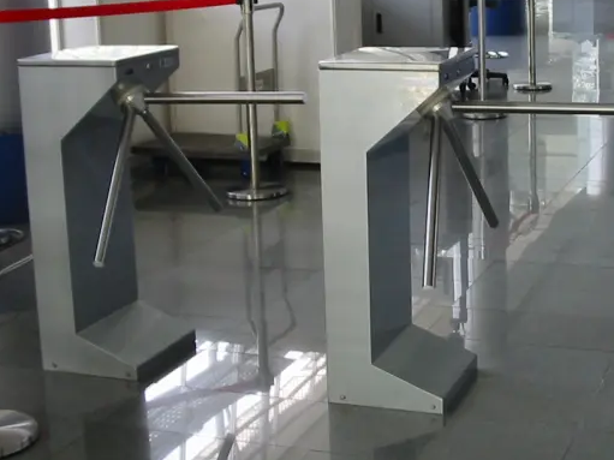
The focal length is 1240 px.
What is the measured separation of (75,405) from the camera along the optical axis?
11.3ft

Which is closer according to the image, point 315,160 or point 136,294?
point 136,294

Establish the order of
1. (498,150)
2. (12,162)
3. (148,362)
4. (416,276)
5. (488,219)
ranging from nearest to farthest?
(488,219) → (148,362) → (416,276) → (12,162) → (498,150)

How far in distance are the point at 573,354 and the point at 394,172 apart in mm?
794

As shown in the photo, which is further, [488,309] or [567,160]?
[567,160]

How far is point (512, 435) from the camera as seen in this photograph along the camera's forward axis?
122 inches

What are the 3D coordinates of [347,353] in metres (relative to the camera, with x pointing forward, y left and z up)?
(3.31, -0.11, -0.33)

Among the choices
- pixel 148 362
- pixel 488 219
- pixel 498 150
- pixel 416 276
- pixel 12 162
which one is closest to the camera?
pixel 488 219

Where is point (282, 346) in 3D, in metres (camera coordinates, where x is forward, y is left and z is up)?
(3.82, 0.07, -0.35)

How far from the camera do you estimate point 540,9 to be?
636 inches

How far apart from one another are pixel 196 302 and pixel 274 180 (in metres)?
1.99

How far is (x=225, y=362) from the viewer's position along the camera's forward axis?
3.71 metres

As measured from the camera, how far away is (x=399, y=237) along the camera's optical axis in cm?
341

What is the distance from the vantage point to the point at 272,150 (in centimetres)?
633

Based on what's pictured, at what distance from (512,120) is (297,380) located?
4432 mm

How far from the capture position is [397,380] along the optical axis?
10.7 feet

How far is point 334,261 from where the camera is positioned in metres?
3.26

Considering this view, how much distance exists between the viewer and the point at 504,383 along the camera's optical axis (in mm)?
3418

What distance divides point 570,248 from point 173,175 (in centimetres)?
246

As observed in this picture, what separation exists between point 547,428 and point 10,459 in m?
1.33

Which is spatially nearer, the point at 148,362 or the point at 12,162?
the point at 148,362

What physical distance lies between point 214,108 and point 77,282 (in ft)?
10.2

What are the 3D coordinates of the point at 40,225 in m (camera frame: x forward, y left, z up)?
(3.64, 0.77, 0.02)
